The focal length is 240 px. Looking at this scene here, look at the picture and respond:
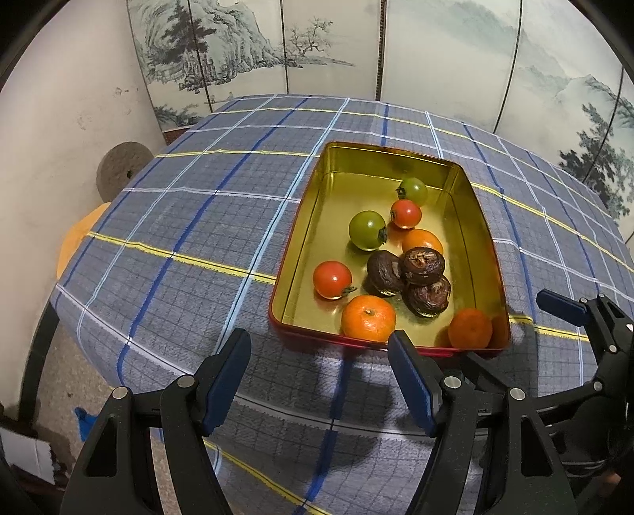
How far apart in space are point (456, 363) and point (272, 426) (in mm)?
139

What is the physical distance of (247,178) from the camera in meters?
0.31

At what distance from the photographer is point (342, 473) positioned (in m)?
0.13

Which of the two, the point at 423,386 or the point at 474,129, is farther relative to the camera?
the point at 474,129

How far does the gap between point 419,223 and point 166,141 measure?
73.25 inches

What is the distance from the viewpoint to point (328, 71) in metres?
0.77

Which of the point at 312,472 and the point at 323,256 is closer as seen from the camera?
the point at 312,472

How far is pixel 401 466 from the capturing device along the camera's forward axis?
12.6 centimetres

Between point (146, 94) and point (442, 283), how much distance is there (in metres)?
1.90

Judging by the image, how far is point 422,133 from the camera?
15.87 inches

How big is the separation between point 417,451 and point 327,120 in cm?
53.0

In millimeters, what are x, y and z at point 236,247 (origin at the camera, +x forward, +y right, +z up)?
(244, -85, 21)

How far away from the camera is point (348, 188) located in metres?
0.29

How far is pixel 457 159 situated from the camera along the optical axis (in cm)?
35.0

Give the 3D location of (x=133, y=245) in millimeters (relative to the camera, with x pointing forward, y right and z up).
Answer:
(254, -243, 30)

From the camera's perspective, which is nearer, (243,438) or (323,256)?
(243,438)

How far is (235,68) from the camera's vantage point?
0.88m

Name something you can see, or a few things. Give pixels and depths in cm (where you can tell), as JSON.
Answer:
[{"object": "painted folding screen", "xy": [436, 59]}, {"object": "plaid-clothed table", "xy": [197, 221], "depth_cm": 27.0}]
